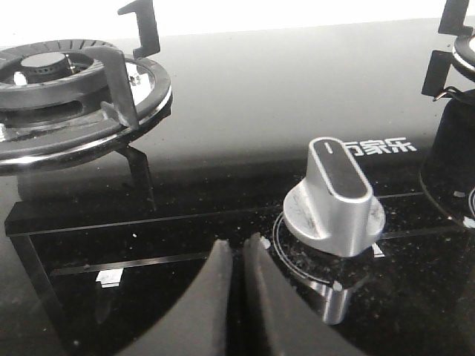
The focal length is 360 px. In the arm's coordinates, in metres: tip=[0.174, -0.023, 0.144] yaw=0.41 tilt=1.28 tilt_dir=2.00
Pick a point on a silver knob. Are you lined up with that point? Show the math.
Silver knob: at (335, 199)
Going straight down, the gripper lands at: (237, 329)
Error right in the picture ≈ 0.036 m
Error up in the picture ≈ 0.023 m
Picture right, in the arm's axes = (cos(yaw), sin(yaw)) = (cos(0.41), sin(0.41)) = (0.917, 0.399)
Picture up, in the arm's axes = (-sin(yaw), cos(yaw)) = (-0.399, 0.917)
Move = error right × picture right + error up × picture up = 0.036 × (0.917, 0.399) + 0.023 × (-0.399, 0.917) = (0.024, 0.035) m
New position = tip + move = (0.174, -0.023) + (0.024, 0.035) = (0.198, 0.012) m
Length of the move = √(0.024² + 0.035²) = 0.042 m
Lined up (within 0.02 m)? 0.042 ≥ 0.02, so no
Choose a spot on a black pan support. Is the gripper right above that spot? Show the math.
Black pan support: at (67, 89)
Going straight down, the gripper lands at: (237, 329)
Error right in the picture ≈ -0.126 m
Error up in the picture ≈ 0.180 m
Picture right, in the arm's axes = (cos(yaw), sin(yaw)) = (cos(0.41), sin(0.41)) = (0.917, 0.399)
Picture up, in the arm's axes = (-sin(yaw), cos(yaw)) = (-0.399, 0.917)
Move = error right × picture right + error up × picture up = -0.126 × (0.917, 0.399) + 0.180 × (-0.399, 0.917) = (-0.187, 0.115) m
New position = tip + move = (0.174, -0.023) + (-0.187, 0.115) = (-0.013, 0.092) m
Length of the move = √((-0.187)² + 0.115²) = 0.220 m
Lined up (within 0.02 m)? 0.220 ≥ 0.02, so no
